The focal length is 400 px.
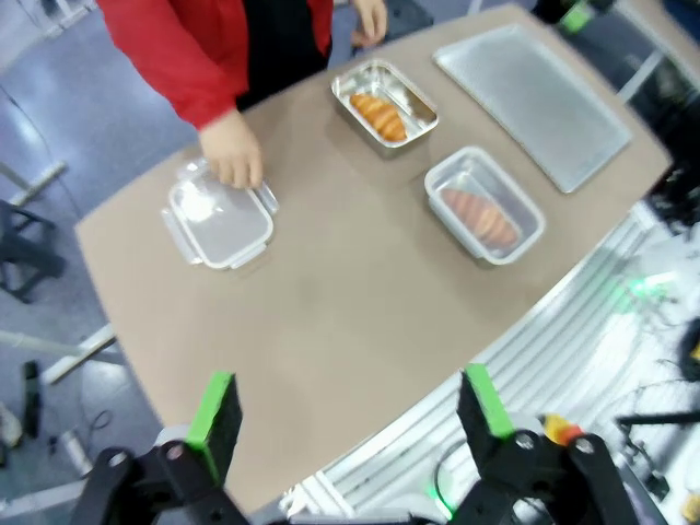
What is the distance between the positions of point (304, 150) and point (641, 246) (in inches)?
32.62

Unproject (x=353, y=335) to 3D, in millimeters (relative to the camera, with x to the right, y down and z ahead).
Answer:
(6, 100, 589)

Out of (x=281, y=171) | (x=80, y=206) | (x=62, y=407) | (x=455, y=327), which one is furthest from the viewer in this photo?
(x=80, y=206)

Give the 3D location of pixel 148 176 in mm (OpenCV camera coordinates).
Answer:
(-375, -171, 661)

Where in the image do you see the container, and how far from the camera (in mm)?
[520,207], 613 mm

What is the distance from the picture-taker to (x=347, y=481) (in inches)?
25.29

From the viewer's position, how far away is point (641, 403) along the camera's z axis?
691 mm

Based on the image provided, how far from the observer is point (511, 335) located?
728mm

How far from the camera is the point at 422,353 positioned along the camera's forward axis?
1.915 feet

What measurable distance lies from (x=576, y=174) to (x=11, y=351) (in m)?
2.297

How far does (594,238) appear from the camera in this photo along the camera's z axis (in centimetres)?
65.1

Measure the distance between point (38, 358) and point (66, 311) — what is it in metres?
0.278

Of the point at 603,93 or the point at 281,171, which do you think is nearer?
the point at 281,171

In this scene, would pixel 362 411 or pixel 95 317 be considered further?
pixel 95 317

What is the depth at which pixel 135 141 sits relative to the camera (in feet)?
5.641

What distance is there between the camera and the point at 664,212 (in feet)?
5.209

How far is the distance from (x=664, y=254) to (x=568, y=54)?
55.2 centimetres

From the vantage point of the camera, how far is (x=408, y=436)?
2.190ft
